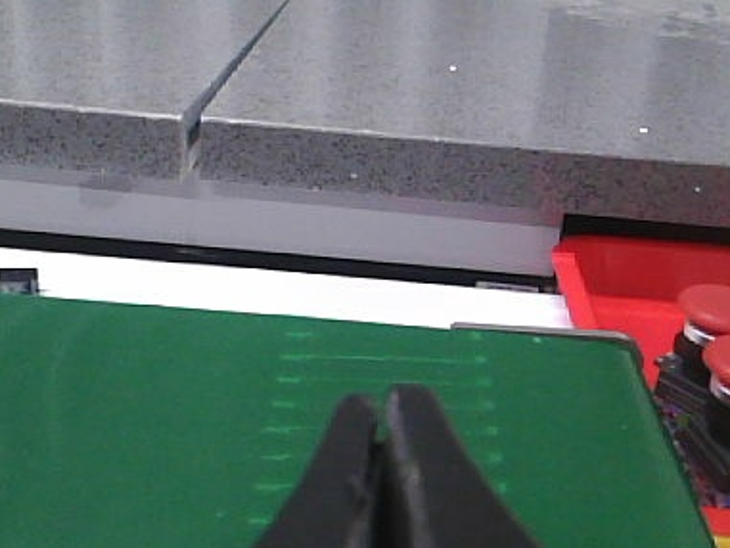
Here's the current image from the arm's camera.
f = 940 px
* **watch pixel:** not in frame
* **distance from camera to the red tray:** 56.1 centimeters
